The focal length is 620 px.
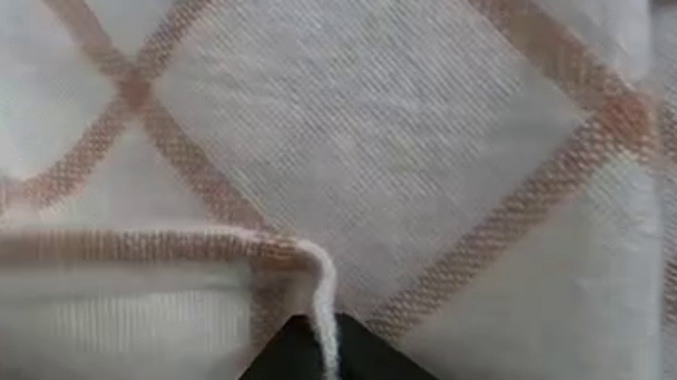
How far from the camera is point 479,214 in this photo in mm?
105

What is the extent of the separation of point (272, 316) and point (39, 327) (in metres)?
0.043

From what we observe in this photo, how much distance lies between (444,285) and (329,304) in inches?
0.77

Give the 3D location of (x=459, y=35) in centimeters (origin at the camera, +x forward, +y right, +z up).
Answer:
(10.7, 1.9, 2.5)

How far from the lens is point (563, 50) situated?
0.343 feet

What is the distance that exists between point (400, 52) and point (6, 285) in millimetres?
81

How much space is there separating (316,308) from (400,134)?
0.106 ft

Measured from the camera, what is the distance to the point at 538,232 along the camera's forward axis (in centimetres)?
10.4

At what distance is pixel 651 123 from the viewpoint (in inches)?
4.11

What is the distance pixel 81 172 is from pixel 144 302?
2.8cm

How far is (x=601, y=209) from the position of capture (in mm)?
103

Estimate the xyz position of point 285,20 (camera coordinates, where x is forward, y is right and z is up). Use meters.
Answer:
(0.108, -0.009, 0.029)

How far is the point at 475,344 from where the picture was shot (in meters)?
0.103

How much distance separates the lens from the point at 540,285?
4.08 inches

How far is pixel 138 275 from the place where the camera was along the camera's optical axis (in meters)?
0.105

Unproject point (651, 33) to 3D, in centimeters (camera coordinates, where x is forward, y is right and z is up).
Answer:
(10.6, 4.9, 2.4)

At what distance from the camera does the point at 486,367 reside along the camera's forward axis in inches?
4.05

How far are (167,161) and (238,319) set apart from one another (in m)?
0.032
